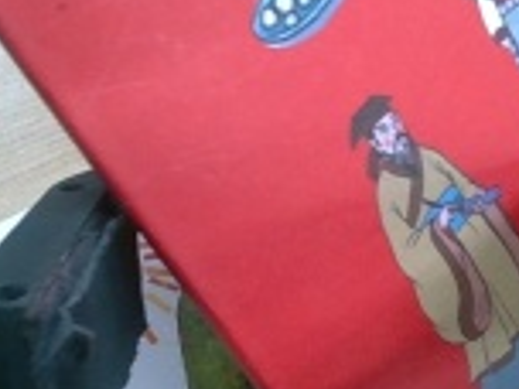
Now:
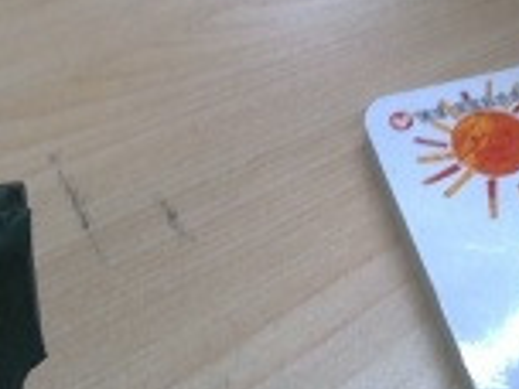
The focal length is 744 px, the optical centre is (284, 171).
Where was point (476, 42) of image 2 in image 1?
hidden
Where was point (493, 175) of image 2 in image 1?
hidden
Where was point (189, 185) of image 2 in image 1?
out of view
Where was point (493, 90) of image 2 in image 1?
hidden
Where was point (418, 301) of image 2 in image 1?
out of view
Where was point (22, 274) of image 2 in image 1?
on the gripper
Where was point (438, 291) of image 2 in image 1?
out of view
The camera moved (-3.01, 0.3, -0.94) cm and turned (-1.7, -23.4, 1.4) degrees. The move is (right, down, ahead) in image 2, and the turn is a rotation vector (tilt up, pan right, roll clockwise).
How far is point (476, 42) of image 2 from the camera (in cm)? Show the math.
Same point in image 1: hidden, so can't triangulate
Depth by eye ≈ 24.0 cm
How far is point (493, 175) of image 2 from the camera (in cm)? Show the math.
Same point in image 1: hidden, so can't triangulate
Depth by eye ≈ 19.3 cm
